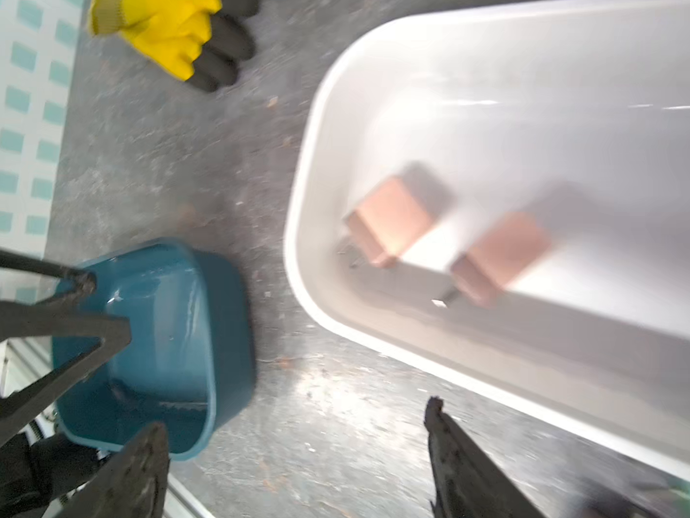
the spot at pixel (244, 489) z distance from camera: 29.0 centimeters
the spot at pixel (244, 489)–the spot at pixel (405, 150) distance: 30.8 centimeters
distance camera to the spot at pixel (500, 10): 17.3 centimeters
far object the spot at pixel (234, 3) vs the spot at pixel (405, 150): the spot at pixel (234, 3)
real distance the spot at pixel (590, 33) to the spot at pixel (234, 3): 27.1 centimeters
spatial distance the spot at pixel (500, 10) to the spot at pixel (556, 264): 13.1 centimeters
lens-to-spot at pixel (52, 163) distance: 49.1 centimeters
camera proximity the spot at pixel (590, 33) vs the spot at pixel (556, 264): the spot at pixel (590, 33)
